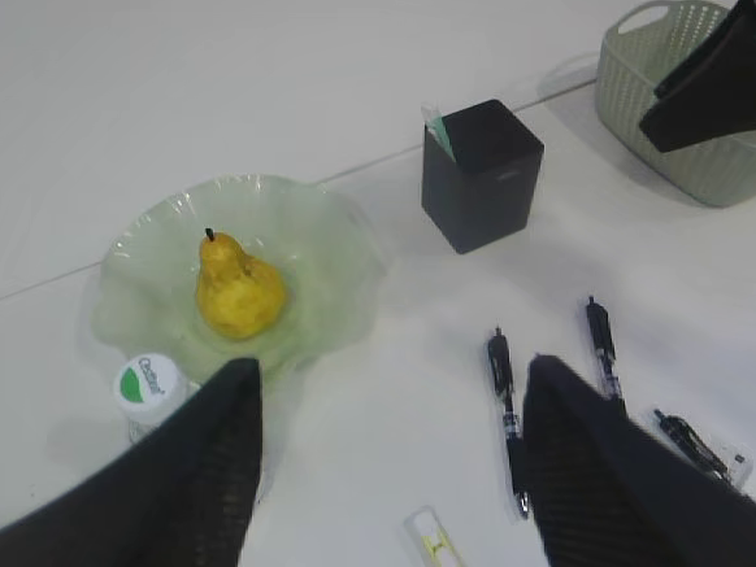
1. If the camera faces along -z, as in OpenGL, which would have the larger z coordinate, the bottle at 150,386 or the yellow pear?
The bottle.
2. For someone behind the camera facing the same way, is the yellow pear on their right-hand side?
No.
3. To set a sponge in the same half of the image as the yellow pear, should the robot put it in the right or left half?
Left.
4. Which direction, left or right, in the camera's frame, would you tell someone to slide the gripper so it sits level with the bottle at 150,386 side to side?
Left.
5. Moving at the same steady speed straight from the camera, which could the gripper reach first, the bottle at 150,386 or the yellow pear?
The bottle.
